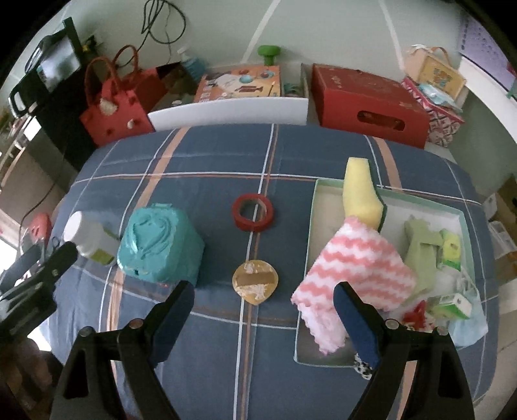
To reach the pale green tray at [323, 183] in this image, which way should the flat amber disc go vertically? -> Up.
Toward the flat amber disc, does the red tape roll need to move up or down in the image? -> Down.
To put the red tape roll where the pink-and-white zigzag cloth at [352, 265] is, should it go right or left in the photo? -> Right.
